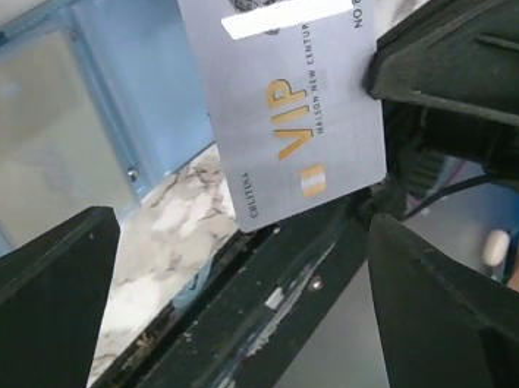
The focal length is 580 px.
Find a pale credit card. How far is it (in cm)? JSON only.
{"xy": [277, 21], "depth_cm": 15.4}
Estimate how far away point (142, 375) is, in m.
0.323
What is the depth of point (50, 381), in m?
0.104
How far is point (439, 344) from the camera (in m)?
0.087
